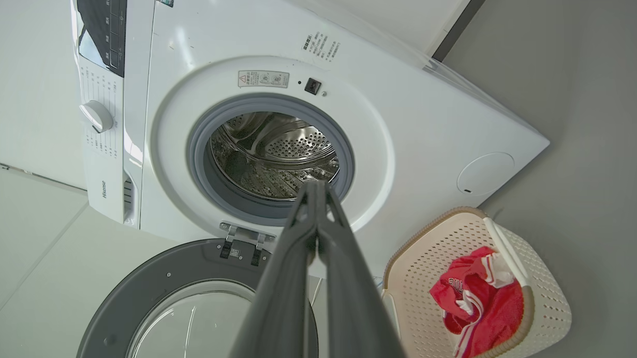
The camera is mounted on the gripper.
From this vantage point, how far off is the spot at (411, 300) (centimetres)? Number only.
59.9
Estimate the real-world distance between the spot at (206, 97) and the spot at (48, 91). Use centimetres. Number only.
121.6
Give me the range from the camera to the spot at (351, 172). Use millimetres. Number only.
534
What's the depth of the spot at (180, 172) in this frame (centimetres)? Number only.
52.9
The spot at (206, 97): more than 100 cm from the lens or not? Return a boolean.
False
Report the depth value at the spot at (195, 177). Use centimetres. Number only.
54.1
